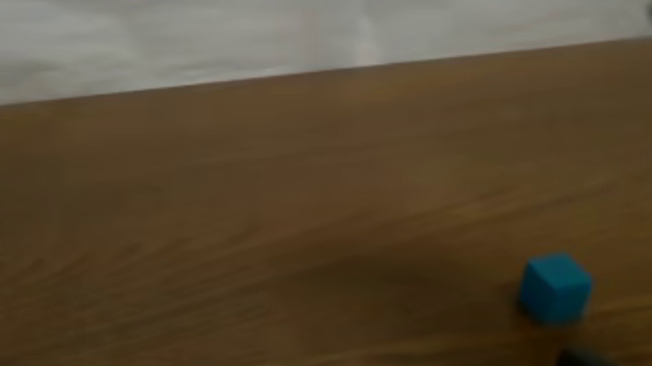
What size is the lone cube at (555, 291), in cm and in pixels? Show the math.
Real size ≈ 3.8 cm
Endpoints: (555, 256), (555, 324)
Size in pixels = 324 - 256 = 68 px
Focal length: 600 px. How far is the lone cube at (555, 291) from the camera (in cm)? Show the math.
Distance from the camera = focal length · real size / size in pixels = 600 · 3.8 / 68 = 33.5 cm
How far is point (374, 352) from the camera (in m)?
0.32
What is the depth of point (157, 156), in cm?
51.5
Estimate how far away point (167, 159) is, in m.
0.51
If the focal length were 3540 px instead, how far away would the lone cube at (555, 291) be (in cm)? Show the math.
Distance from the camera = focal length · real size / size in pixels = 3540 · 3.8 / 68 = 197.8 cm
